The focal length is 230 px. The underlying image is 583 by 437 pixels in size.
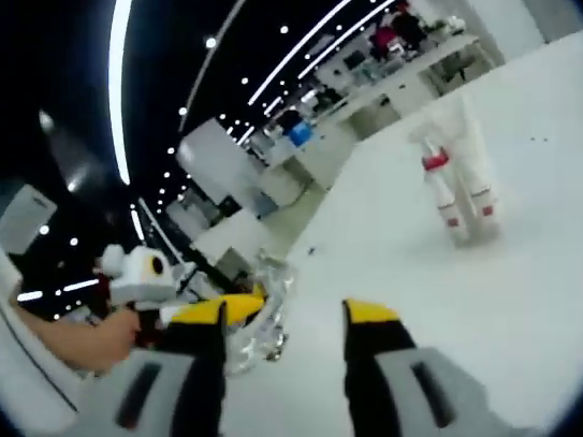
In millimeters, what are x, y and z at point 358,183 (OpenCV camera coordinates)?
(174, -91, 565)

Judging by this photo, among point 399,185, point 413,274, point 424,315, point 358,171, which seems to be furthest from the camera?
point 358,171

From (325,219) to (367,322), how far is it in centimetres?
42.2

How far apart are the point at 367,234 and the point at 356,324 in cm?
32.3

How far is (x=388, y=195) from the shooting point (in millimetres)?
450

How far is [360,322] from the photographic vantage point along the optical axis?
86 mm

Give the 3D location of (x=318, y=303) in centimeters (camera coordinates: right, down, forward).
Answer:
(4.0, 12.6, 31.7)

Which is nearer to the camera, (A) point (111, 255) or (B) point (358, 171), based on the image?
(A) point (111, 255)

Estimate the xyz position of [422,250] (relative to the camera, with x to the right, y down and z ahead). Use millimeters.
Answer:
(193, 50, 289)

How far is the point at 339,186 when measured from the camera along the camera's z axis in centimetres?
60.9

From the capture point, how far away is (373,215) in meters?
0.424

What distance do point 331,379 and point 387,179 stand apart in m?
0.446

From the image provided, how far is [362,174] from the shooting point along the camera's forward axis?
59.3 centimetres

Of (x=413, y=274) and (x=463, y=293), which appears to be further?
(x=413, y=274)

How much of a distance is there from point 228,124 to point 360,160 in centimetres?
409.2

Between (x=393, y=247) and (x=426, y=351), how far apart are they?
29.3 centimetres

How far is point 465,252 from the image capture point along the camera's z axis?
0.237 metres

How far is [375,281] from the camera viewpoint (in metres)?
0.295

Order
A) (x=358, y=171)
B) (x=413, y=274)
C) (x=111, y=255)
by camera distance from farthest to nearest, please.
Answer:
(x=358, y=171)
(x=413, y=274)
(x=111, y=255)

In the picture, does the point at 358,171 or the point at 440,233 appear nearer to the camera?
the point at 440,233

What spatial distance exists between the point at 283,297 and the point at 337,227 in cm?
18.3

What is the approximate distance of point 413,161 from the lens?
0.502m

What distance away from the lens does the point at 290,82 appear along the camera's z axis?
3.993 metres
